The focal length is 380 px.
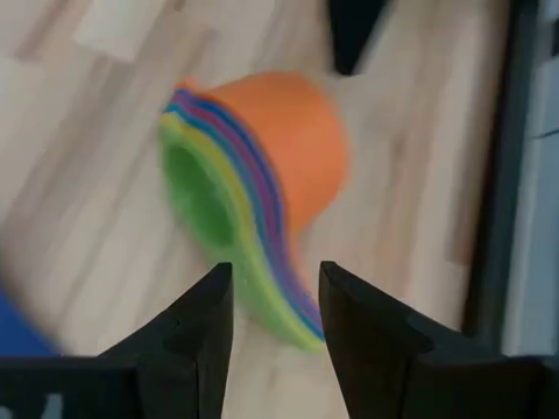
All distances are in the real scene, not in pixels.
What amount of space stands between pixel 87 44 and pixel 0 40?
5.1cm

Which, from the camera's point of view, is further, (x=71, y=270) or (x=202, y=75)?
(x=202, y=75)

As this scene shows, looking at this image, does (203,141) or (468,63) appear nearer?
(203,141)

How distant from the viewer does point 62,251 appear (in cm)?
19.5

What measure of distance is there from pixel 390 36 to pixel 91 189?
25.1cm

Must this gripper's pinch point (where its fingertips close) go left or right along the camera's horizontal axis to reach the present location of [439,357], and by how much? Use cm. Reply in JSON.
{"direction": "right", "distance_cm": 2.4}

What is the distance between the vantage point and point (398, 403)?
65mm

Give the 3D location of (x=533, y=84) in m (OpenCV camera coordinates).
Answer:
(0.196, -0.097, 0.310)

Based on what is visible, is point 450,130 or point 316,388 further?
point 450,130

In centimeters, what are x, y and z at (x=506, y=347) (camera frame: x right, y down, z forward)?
(14.3, 8.8, 25.1)

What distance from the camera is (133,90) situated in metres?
0.231

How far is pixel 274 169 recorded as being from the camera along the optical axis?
15.5 centimetres

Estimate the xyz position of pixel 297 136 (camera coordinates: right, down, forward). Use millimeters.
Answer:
(7, -31, 163)

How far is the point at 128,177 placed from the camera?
21.6 cm

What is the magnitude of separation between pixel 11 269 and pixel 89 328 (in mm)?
52

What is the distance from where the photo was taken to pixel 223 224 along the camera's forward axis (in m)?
0.196

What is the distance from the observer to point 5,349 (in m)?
0.164

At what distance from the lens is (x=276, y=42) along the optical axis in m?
0.272

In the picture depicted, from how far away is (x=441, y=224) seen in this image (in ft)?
0.894

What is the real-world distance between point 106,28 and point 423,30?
244mm

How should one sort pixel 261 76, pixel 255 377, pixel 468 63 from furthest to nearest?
pixel 468 63 → pixel 255 377 → pixel 261 76

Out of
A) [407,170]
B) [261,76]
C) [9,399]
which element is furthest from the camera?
[407,170]

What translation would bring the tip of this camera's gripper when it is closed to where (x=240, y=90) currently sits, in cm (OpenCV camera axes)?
(-1.7, -7.2, 5.5)

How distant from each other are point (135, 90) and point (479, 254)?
9.97 inches

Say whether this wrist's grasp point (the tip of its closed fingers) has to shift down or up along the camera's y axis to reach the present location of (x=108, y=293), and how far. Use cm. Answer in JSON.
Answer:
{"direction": "down", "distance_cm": 2.7}

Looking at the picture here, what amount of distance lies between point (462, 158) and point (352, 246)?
0.386 ft

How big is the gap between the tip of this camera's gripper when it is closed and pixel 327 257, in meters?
0.135
